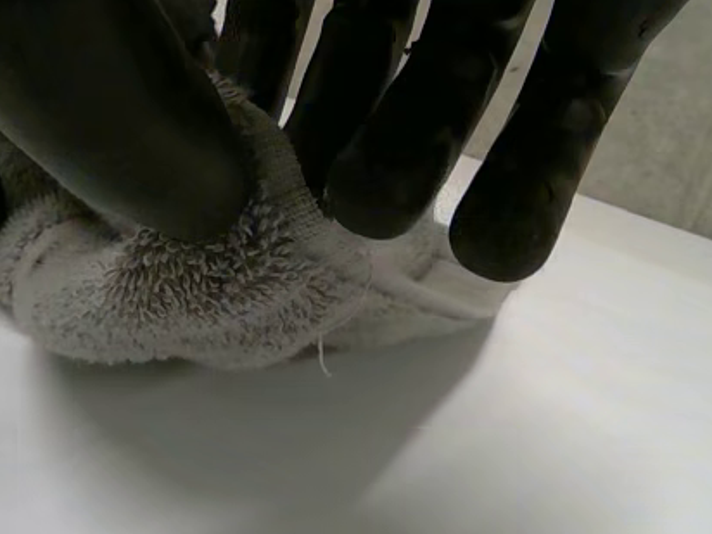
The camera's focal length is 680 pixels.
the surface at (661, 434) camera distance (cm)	27.1
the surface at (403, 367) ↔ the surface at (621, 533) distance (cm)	9.2
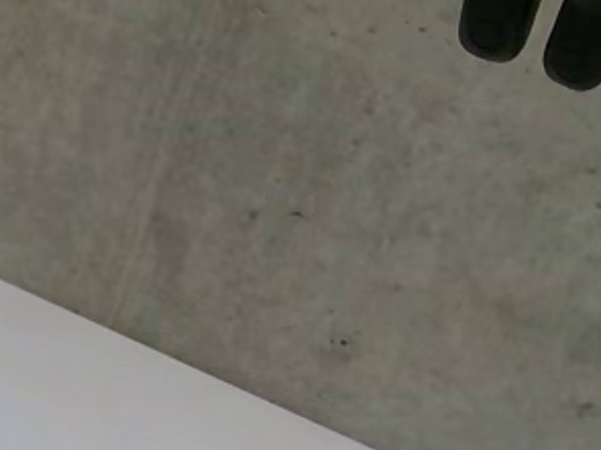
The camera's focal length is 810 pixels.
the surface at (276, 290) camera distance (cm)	70.4
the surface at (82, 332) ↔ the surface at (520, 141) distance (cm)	41.0
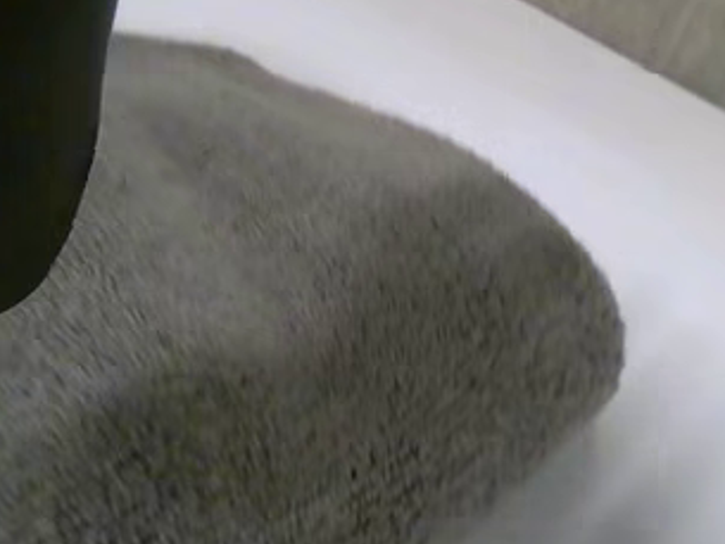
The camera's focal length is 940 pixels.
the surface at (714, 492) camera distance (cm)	27.6
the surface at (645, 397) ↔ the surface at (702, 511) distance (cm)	4.8
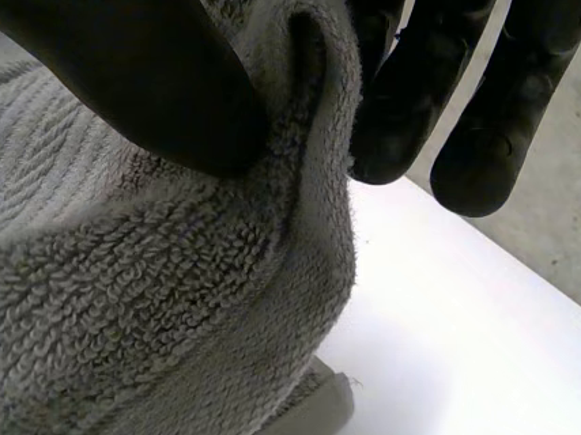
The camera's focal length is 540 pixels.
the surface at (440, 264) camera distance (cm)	28.6
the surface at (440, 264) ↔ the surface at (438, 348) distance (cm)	6.2
